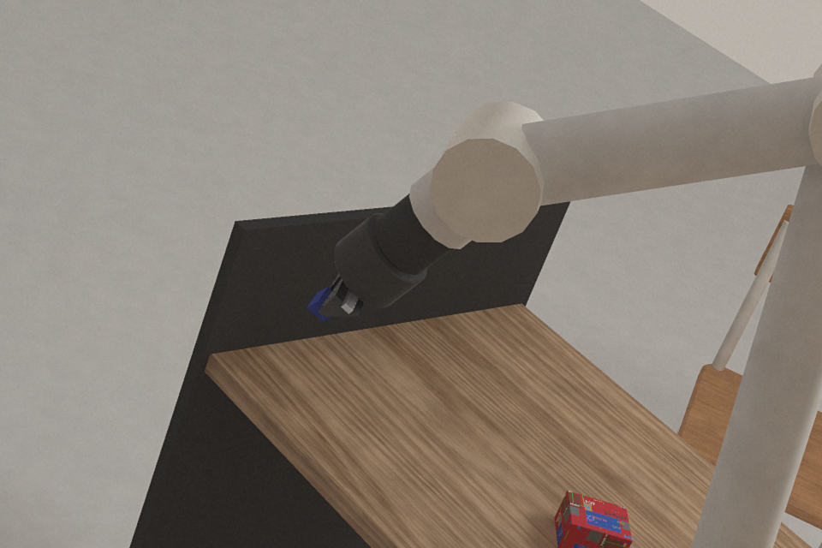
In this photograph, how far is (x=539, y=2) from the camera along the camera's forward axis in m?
6.882

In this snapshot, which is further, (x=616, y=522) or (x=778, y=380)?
(x=616, y=522)

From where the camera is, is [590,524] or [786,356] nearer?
[786,356]

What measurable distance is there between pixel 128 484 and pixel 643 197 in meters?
2.664

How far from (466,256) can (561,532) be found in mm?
477

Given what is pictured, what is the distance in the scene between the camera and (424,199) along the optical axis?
137.2 centimetres

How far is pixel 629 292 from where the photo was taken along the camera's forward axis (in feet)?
15.312

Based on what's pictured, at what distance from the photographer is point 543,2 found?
22.647 ft

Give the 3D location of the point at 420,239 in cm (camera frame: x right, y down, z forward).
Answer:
(0.9, -3.0, 138.7)

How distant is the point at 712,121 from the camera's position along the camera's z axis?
1297 millimetres

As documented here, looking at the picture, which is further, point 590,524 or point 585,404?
point 585,404

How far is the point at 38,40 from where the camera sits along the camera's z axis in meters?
4.800

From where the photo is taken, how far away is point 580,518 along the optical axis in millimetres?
1834

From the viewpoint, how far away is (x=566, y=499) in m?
1.867

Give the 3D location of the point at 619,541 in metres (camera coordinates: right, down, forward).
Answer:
(0.239, 0.306, 1.830)

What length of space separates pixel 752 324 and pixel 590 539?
304.8cm

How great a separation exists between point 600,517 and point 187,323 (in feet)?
6.613
